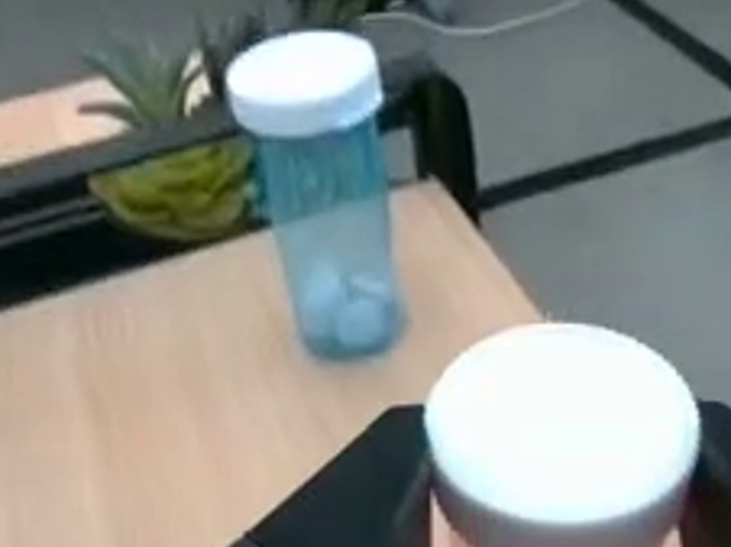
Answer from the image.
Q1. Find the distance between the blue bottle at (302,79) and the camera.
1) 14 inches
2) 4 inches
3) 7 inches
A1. 3

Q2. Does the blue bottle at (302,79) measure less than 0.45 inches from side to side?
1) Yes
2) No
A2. 2

